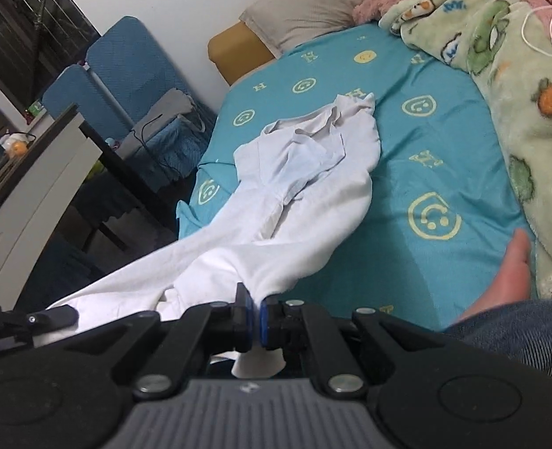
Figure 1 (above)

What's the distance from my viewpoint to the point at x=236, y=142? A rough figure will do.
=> 0.84 m
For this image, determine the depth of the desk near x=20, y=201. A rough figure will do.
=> 0.63 m
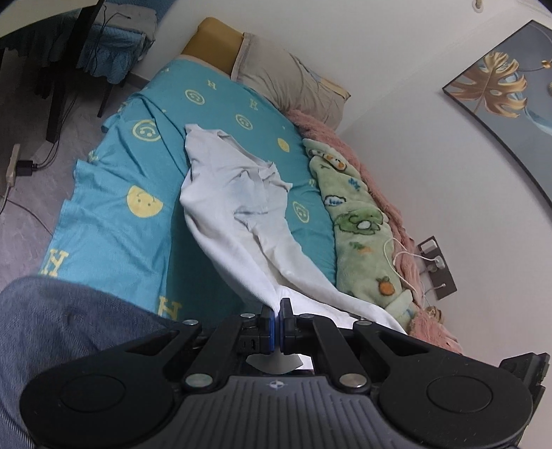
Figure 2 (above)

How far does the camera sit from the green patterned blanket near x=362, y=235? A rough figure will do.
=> 0.82 m
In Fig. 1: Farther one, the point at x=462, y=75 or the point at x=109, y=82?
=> the point at x=109, y=82
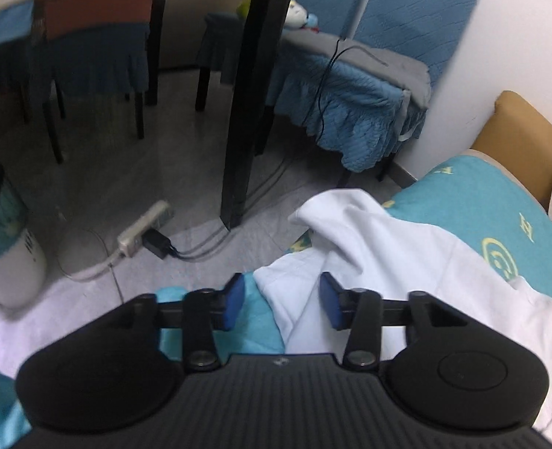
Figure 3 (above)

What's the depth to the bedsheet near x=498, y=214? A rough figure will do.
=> 0.32 m
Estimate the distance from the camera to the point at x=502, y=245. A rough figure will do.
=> 0.27 m
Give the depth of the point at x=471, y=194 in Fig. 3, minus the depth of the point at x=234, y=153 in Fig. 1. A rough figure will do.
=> -0.42 m
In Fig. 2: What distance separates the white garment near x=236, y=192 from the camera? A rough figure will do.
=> 0.56 m
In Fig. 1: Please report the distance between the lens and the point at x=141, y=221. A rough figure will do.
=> 1.72 m
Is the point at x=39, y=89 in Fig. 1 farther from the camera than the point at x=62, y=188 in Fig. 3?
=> yes
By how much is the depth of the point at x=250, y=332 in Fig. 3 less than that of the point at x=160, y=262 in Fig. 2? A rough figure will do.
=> 0.22 m
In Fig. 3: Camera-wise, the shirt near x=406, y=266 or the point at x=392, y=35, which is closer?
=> the shirt near x=406, y=266
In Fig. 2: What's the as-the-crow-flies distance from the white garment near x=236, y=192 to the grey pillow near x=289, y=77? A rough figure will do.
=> 0.87 m
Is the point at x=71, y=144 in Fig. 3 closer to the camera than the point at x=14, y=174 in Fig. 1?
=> no
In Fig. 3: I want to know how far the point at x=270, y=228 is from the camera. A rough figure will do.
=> 0.73 m
